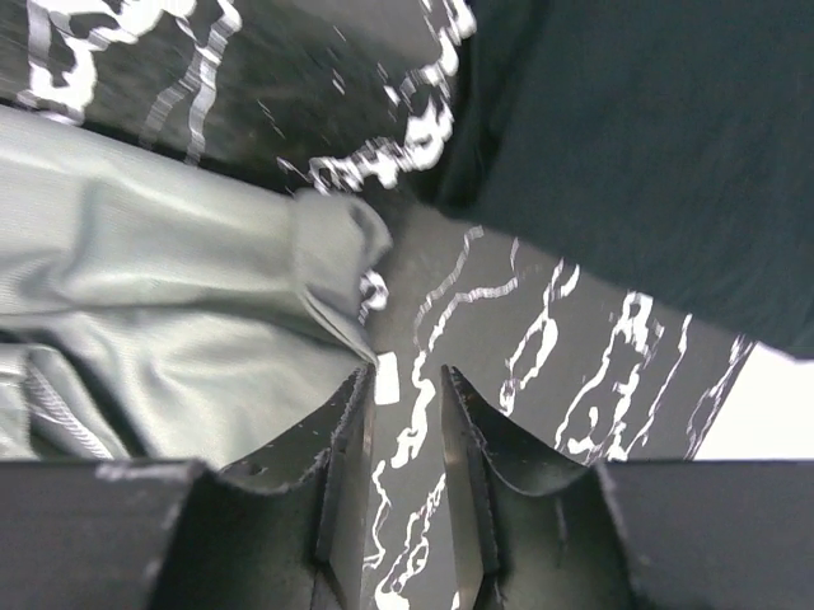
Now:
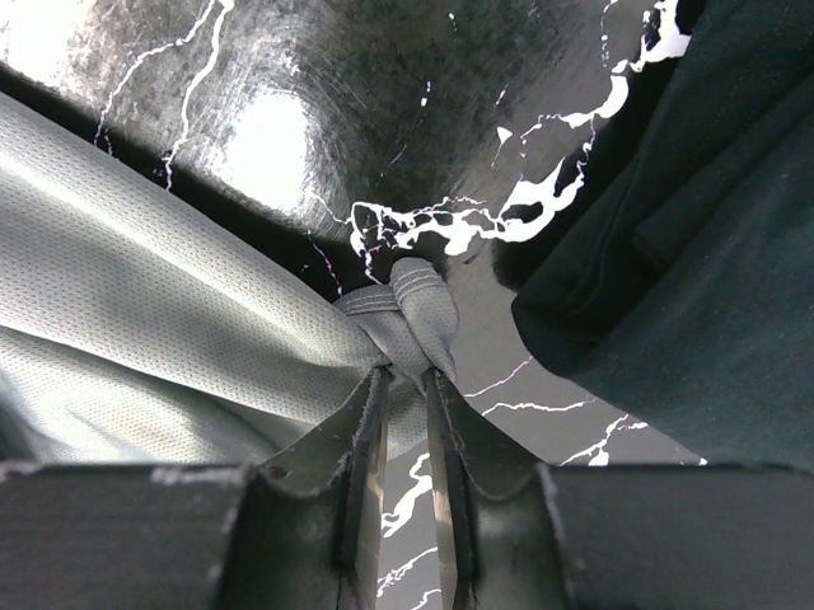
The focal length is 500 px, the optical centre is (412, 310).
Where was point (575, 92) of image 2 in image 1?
[421, 52]
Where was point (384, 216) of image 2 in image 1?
[334, 167]
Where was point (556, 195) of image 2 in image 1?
[438, 126]
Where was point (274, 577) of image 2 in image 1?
on the gripper
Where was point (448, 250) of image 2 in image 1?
[380, 179]
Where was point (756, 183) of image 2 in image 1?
[531, 59]
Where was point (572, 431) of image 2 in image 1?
[519, 307]
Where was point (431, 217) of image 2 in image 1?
[363, 158]
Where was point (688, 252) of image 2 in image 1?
[512, 107]
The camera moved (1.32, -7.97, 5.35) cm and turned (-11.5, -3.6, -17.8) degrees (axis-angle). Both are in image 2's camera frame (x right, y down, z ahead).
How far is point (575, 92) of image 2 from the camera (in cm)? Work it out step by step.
Match in image 1: (421, 52)
Lens distortion: small
Corrected for the turn = (421, 52) rotated by (11.5, 3.6, 17.8) degrees = (563, -70)
Shift in y = -70 - 92 = -162 px
Pixels from centre = -70 - 310 = -380 px
Depth = (focal length * move down - pixels from centre * move ahead) / shift = (500 * (-7.97) - (-380) * 5.35) / (-162) = (-3985 - (-2033)) / (-162) = -1952 / (-162) = 12.0 cm
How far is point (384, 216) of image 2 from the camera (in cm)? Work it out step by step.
Match in image 1: (334, 167)
Lens distortion: small
Corrected for the turn = (334, 167) rotated by (11.5, 3.6, 17.8) degrees = (428, 39)
Shift in y = 39 - 216 = -177 px
Pixels from centre = 39 - 310 = -271 px
Depth = (focal length * move down - pixels from centre * move ahead) / shift = (500 * (-7.97) - (-271) * 5.35) / (-177) = (-3985 - (-1449.85)) / (-177) = -2535.15 / (-177) = 14.3 cm
